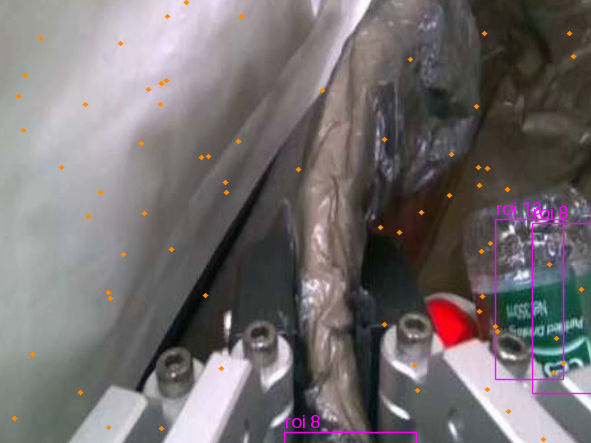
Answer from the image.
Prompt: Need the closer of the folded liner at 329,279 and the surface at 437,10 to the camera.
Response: folded liner at 329,279

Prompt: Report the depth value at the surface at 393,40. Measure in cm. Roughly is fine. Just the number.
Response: 13

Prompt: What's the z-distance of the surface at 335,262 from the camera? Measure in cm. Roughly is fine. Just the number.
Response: 11

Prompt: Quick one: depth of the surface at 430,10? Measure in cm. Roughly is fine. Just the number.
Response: 14

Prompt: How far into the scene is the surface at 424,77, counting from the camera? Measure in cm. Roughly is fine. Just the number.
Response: 14

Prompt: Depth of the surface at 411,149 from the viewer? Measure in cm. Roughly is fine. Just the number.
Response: 14

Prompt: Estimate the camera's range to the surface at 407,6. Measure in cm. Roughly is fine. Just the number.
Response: 14

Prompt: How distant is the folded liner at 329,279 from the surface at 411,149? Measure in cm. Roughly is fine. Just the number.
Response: 6

